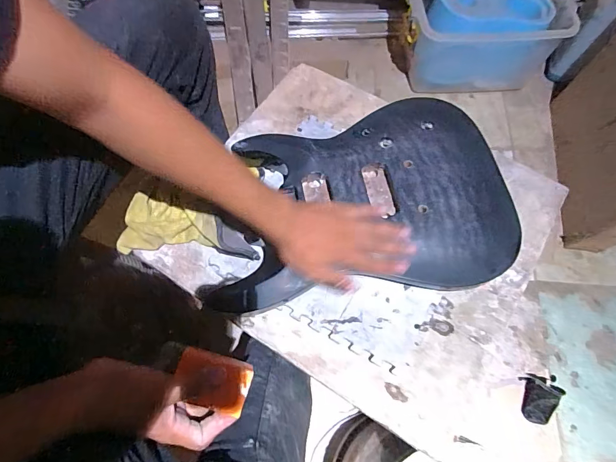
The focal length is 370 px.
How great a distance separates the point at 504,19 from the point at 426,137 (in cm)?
70.3

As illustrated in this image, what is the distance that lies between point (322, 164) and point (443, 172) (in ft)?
0.56

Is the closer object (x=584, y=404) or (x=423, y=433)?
(x=423, y=433)

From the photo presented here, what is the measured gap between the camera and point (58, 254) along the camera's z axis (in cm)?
40.1

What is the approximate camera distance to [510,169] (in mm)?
596

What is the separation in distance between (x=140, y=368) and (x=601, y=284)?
1079 mm

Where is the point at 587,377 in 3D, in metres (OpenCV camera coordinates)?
(0.653, 0.342, 0.873)

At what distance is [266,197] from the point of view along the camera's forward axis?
424 mm

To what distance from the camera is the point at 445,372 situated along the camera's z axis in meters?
0.49

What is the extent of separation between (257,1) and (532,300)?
4.043 ft

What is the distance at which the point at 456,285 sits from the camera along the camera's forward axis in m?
0.48

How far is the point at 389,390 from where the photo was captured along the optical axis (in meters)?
0.48

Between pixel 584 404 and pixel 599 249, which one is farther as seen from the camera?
pixel 599 249

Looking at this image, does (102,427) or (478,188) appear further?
(478,188)

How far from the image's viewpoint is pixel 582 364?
2.888 ft

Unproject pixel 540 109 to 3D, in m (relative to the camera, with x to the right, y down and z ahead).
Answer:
(0.711, -0.372, 1.142)

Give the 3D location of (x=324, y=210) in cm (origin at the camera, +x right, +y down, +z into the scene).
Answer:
(2.1, -2.5, 47.4)

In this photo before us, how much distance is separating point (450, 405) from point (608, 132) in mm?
806

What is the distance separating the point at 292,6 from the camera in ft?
4.27

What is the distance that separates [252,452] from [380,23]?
1308 millimetres

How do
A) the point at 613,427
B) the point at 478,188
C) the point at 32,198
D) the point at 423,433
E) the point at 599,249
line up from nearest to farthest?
the point at 32,198, the point at 423,433, the point at 478,188, the point at 613,427, the point at 599,249

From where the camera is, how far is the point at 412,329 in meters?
0.50

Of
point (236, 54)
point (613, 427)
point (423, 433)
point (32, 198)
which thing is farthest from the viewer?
point (236, 54)
